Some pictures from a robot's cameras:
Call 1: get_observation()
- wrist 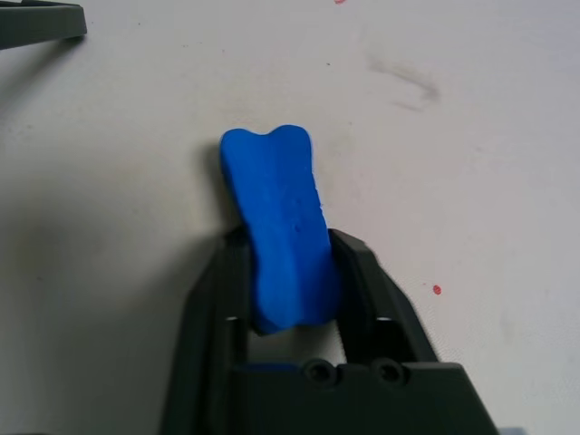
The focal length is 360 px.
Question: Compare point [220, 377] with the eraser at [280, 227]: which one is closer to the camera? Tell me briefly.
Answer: Should be point [220, 377].

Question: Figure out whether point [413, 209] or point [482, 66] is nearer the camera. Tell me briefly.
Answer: The closer one is point [413, 209].

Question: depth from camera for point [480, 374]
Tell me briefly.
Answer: It's about 14.6 centimetres away.

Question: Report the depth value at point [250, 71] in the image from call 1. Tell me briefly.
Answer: It's about 17.5 centimetres away.

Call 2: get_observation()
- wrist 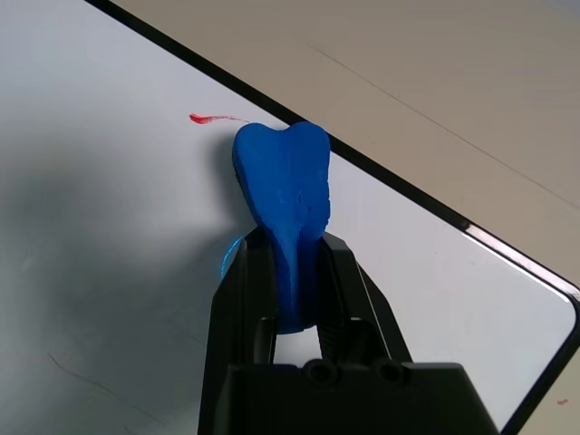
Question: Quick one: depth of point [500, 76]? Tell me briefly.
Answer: Roughly 19.4 centimetres.

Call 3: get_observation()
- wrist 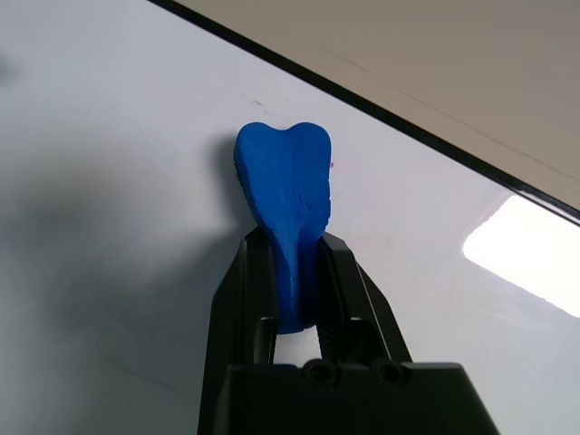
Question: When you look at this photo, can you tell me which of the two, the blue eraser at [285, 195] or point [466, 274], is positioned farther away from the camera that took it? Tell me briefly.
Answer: Point [466, 274] sits farther back.

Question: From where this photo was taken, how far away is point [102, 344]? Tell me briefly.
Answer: About 15.1 centimetres from the camera.

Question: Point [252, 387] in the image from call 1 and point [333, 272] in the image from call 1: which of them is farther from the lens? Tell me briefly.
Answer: The more distant is point [333, 272] in the image from call 1.

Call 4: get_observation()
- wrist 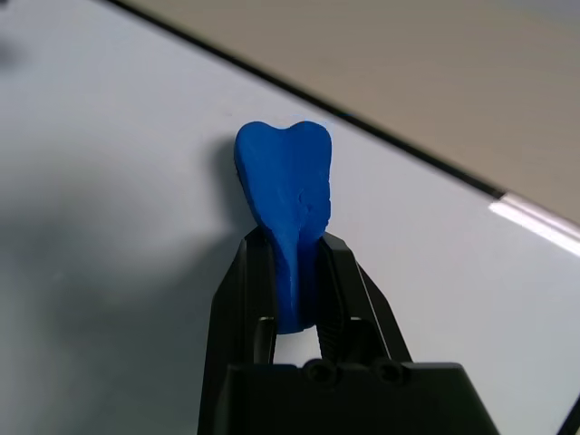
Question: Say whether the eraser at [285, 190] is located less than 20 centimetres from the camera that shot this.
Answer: yes

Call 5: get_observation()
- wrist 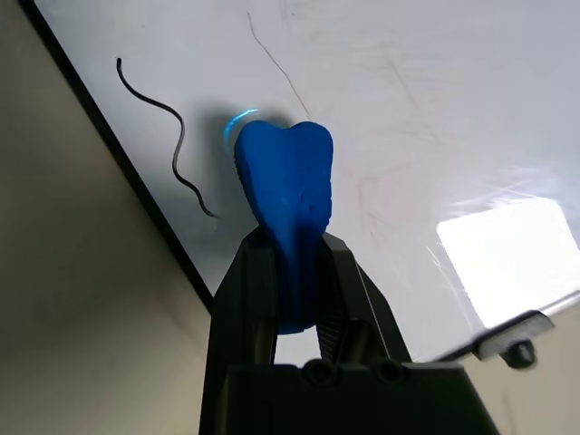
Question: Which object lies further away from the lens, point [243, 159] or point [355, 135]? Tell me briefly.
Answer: Point [355, 135].

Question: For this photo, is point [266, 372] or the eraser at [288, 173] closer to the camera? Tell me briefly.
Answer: Point [266, 372] is in front.

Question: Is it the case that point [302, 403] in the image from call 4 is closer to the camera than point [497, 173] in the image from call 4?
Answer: yes

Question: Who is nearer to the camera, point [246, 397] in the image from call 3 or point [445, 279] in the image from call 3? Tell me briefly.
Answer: It looks like point [246, 397] in the image from call 3 is nearer.

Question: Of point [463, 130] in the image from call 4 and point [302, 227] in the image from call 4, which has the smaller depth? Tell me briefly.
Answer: Point [302, 227] in the image from call 4, by the look of it.

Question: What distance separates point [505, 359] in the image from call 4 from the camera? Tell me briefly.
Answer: Close to 15.8 centimetres.

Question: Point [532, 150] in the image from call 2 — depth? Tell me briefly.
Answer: Estimated at 18.7 centimetres.

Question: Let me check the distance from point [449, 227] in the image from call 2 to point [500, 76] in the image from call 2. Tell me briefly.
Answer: Best guess: 9.2 centimetres.

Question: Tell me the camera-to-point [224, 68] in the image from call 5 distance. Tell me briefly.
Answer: The depth is 15.3 centimetres.

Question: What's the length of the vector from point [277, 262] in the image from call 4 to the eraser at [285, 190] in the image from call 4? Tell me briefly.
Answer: Roughly 2.5 centimetres in a straight line.

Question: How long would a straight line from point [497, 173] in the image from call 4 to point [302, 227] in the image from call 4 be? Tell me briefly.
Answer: approx 12.2 centimetres

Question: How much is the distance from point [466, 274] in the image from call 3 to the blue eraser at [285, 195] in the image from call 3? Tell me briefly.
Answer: Best guess: 9.7 centimetres.

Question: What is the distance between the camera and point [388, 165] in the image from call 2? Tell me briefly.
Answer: About 18.0 centimetres.

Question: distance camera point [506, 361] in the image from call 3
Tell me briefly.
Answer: The camera is 15.4 centimetres from point [506, 361] in the image from call 3.

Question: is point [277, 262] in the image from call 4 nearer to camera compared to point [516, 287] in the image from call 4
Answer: yes

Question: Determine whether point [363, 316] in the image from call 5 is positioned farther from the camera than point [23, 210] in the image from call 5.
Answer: no

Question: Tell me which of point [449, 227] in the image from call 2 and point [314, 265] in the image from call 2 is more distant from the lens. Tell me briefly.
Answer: Farther: point [449, 227] in the image from call 2

